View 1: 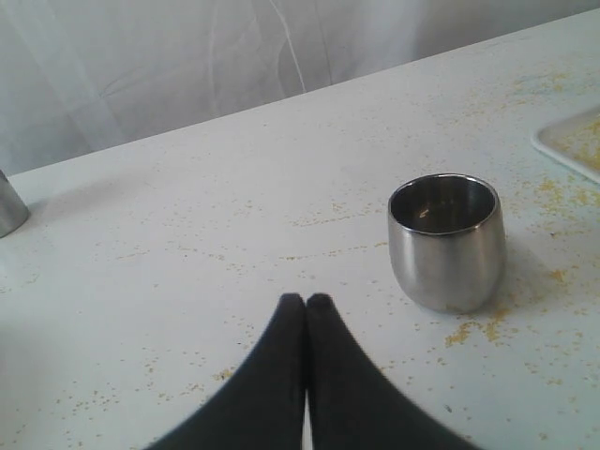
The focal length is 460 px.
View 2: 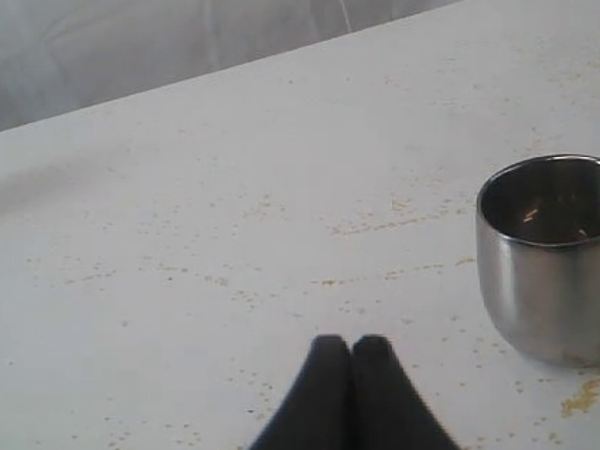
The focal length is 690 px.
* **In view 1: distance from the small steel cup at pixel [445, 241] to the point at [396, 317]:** 7.6 centimeters
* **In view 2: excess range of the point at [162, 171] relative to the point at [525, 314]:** 27.4 centimeters
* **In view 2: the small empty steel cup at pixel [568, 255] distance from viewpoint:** 26.7 centimeters
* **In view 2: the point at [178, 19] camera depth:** 77.7 centimeters
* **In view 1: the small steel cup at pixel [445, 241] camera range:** 27.2 centimeters
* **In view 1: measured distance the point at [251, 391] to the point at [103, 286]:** 39.7 centimeters
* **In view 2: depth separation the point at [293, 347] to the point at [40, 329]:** 7.4 centimeters
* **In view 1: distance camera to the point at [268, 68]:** 77.3 centimeters
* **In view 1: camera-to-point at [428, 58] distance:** 71.7 centimeters
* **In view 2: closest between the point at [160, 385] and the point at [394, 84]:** the point at [160, 385]
